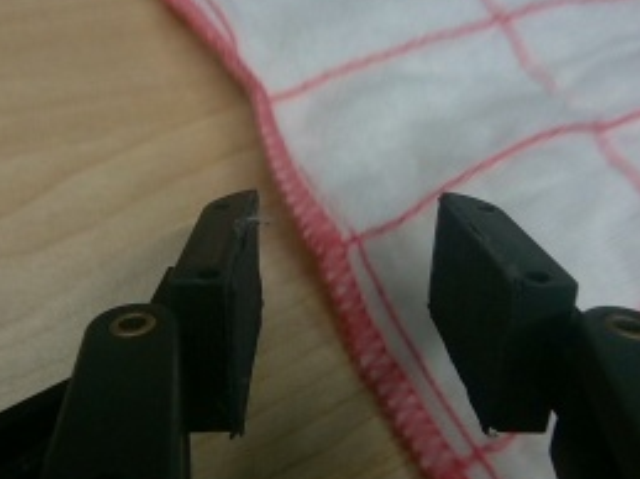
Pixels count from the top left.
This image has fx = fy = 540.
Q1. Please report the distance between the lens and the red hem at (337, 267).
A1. ~11.7cm

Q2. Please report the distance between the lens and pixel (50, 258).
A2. ~10.9cm

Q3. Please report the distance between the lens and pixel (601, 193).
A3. ~13.8cm

